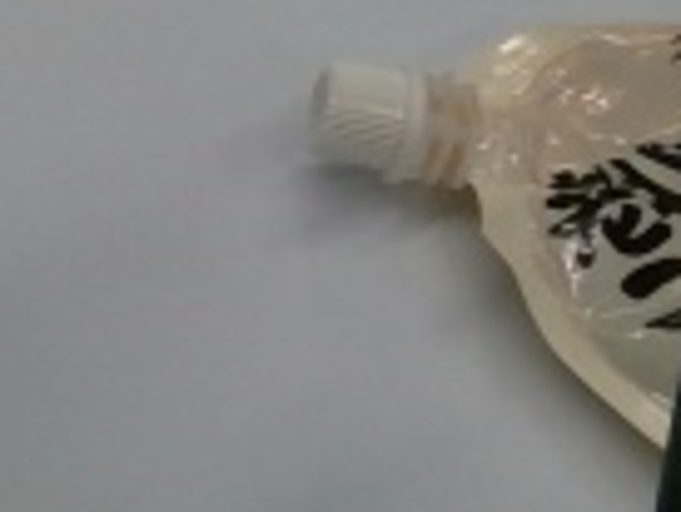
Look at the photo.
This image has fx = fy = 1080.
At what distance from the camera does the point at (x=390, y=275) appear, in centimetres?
It's about 19.5 cm away.
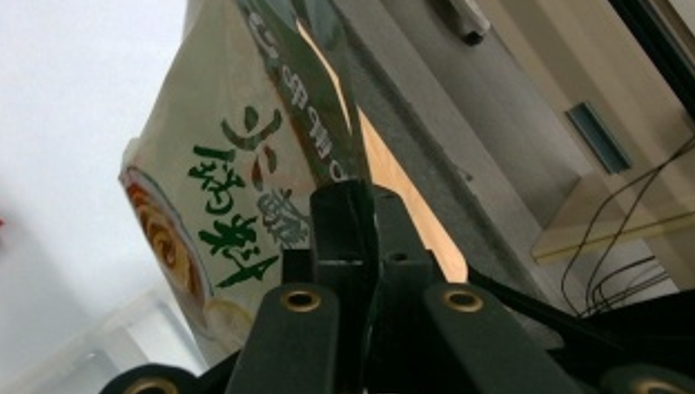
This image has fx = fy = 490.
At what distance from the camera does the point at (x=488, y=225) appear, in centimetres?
It's about 153.6 cm away.
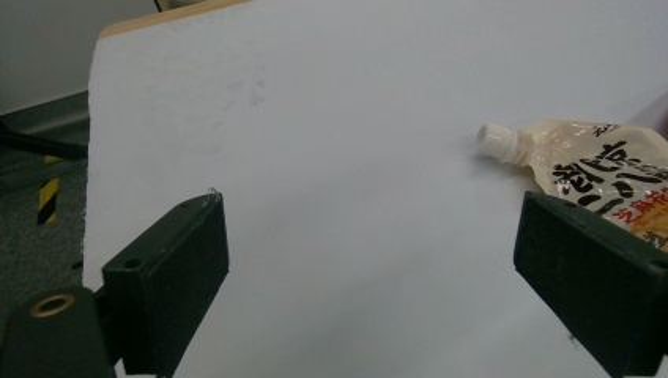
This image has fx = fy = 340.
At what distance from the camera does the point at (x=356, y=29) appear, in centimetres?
It's about 31.6 cm away.
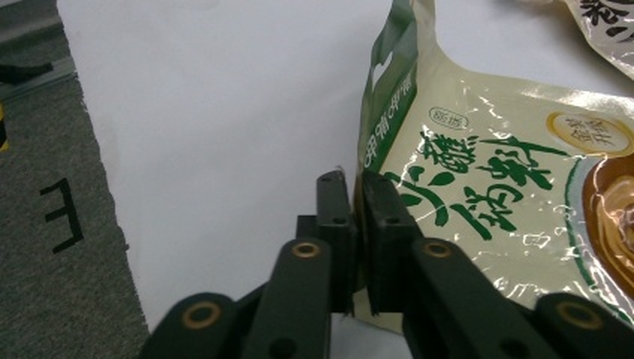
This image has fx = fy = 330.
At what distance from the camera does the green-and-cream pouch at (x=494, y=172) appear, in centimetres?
It's about 13.2 cm away.
